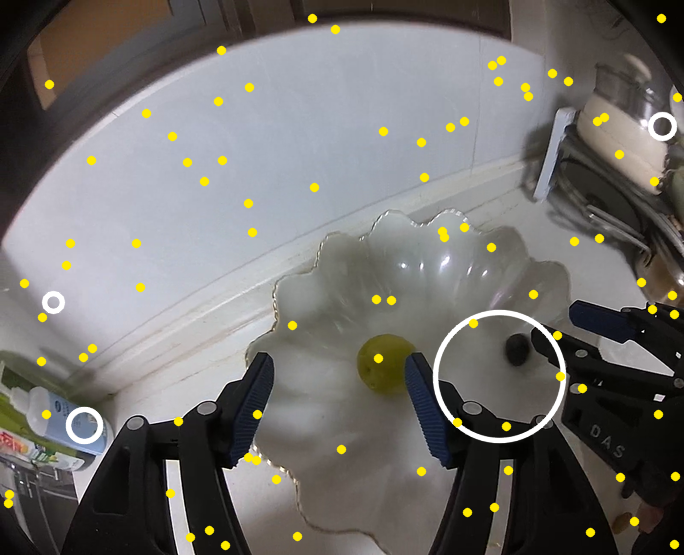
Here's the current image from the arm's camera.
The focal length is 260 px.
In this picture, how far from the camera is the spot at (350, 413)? The distance between the lens and the spot at (350, 413) is 19.9 cm.
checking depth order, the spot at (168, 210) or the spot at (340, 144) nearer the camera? Looking at the spot at (168, 210) and the spot at (340, 144), the camera sits closer to the spot at (168, 210).
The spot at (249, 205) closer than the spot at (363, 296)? yes
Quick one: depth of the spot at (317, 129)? In this image, the depth of the spot at (317, 129) is roughly 18.2 cm.
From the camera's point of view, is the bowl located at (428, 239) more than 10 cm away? yes
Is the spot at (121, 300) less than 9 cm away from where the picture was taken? no
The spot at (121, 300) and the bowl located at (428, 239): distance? The real-world distance between the spot at (121, 300) and the bowl located at (428, 239) is approximately 31.0 cm.
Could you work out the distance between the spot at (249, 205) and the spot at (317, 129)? Going straight from the spot at (249, 205) to the spot at (317, 129) covers 8.5 cm.
